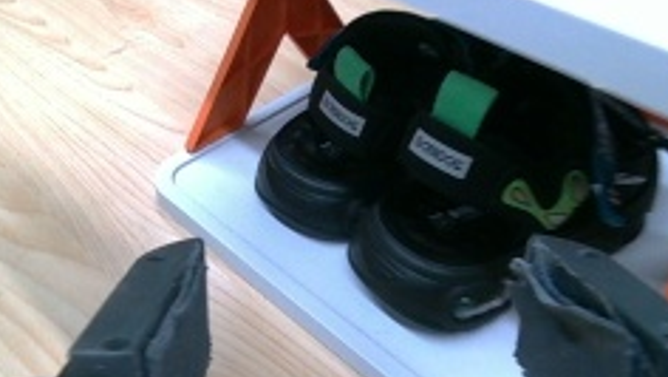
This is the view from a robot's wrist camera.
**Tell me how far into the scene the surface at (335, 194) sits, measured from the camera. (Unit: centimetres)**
28.9 cm

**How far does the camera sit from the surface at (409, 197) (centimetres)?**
27.5 cm

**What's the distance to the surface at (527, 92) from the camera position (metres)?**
0.243 m

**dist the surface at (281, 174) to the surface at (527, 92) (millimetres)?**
118 mm

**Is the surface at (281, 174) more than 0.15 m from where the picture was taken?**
Yes

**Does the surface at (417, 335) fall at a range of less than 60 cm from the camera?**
Yes

